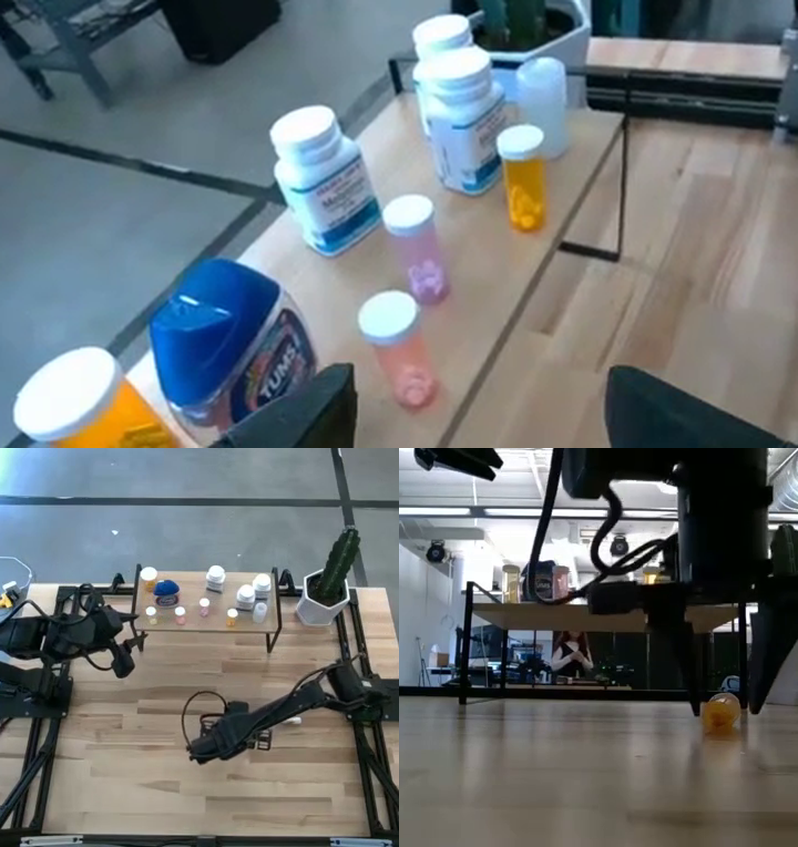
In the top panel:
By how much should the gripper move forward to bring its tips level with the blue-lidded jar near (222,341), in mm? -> 123 mm
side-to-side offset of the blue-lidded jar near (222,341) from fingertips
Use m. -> left by 0.10 m
